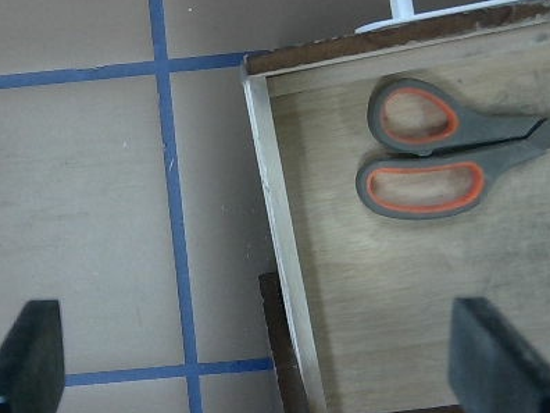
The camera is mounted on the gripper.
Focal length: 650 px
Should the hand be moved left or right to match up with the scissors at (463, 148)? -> Hmm, right.
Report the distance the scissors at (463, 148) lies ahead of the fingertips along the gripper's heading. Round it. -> Approx. 20 centimetres.
